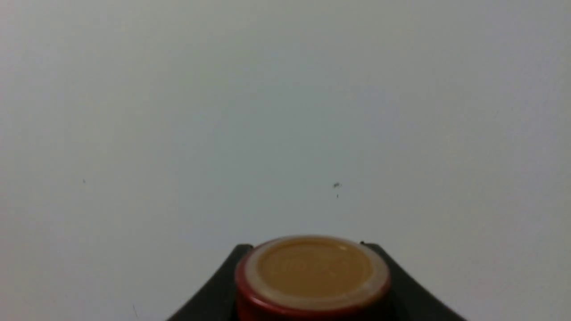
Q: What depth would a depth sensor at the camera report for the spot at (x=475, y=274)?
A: Roughly 26.3 centimeters
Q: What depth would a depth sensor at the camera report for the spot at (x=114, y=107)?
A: Roughly 37.0 centimeters
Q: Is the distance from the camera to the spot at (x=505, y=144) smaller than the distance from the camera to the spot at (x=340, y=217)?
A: Yes
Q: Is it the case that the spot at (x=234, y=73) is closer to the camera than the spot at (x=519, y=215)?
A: No
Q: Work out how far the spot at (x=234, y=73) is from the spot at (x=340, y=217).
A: Roughly 13.6 centimeters
